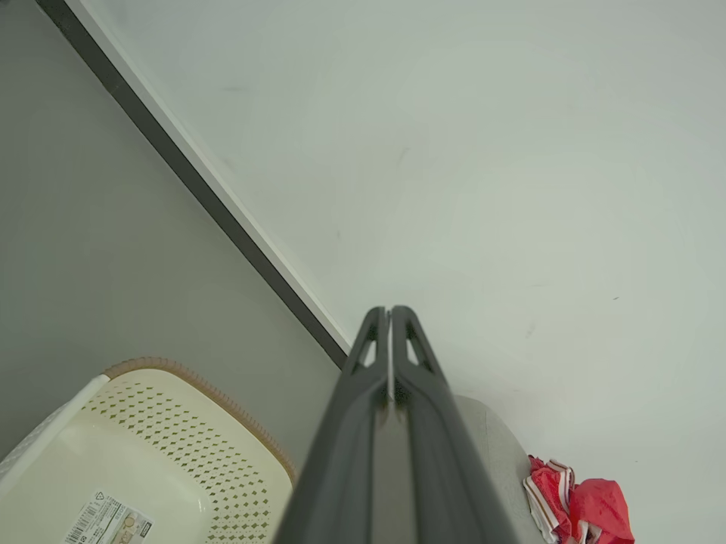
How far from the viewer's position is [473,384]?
2.757 feet

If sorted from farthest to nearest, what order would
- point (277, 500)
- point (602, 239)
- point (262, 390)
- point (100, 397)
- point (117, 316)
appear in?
point (262, 390)
point (602, 239)
point (117, 316)
point (277, 500)
point (100, 397)

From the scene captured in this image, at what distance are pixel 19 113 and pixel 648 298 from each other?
40.08 inches

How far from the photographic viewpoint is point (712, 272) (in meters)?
0.587

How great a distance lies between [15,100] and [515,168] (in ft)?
2.300

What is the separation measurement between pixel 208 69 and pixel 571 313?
0.755 metres

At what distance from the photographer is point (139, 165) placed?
62.2 cm

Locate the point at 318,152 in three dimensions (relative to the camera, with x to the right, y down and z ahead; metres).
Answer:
(-0.073, -0.196, 0.616)

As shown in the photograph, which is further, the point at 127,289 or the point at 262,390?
the point at 262,390

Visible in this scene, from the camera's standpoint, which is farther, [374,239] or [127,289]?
[374,239]

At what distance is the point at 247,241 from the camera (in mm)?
733

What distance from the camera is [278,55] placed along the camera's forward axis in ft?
1.800

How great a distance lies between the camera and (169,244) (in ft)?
2.028

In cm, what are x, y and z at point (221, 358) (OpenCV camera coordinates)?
(-23.6, 14.6, 62.3)

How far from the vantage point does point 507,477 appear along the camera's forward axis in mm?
574

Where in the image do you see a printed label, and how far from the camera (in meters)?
(109, 521), 0.403 meters

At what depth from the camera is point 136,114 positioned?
63.1cm

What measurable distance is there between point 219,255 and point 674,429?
3.561 feet
